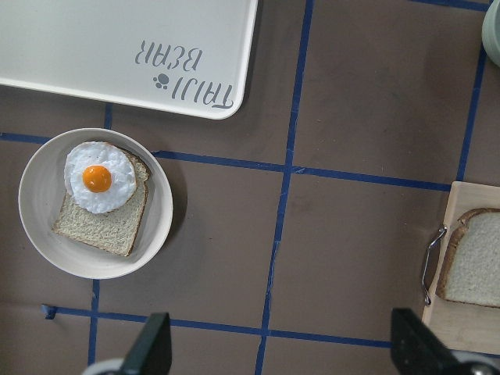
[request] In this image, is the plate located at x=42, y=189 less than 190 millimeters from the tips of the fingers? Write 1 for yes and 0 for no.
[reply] 0
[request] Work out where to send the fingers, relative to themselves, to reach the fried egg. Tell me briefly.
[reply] 203 millimeters left, 39 millimeters up and 300 millimeters forward, gripper frame.
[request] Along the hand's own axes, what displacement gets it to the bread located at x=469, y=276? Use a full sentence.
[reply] Move the gripper 282 millimeters right, 99 millimeters down and 321 millimeters forward.
